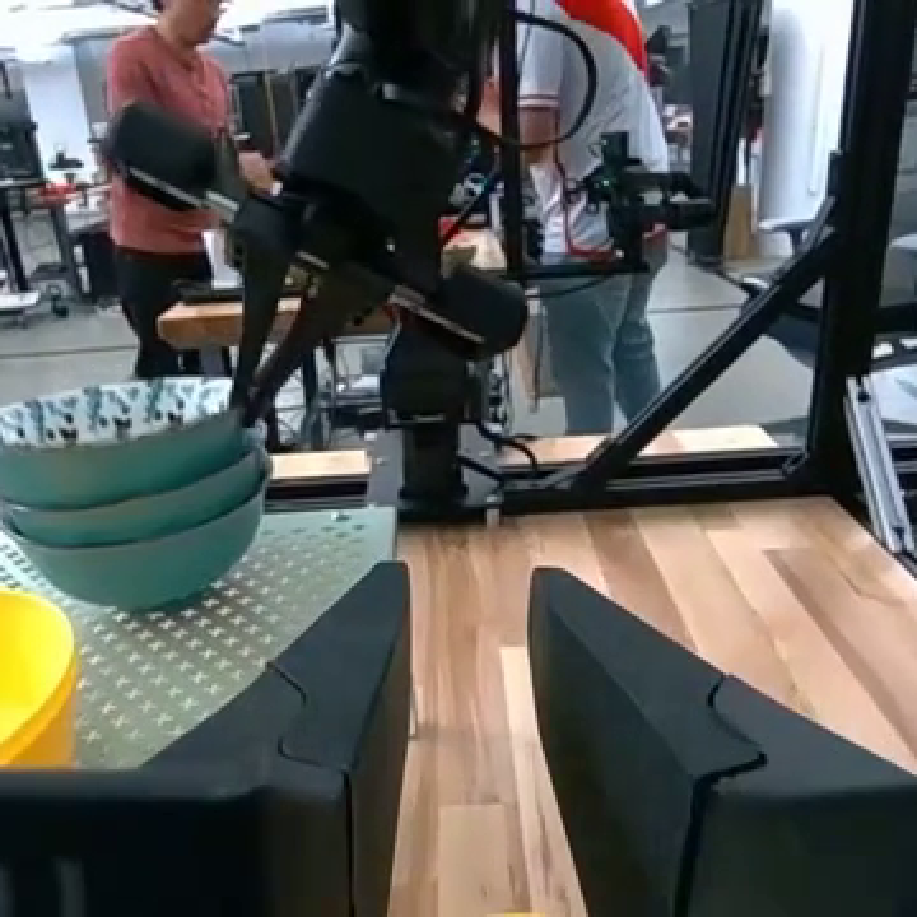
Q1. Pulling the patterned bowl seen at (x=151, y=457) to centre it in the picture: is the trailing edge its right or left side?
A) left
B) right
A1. A

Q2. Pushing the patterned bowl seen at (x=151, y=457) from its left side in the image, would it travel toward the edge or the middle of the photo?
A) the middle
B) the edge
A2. A

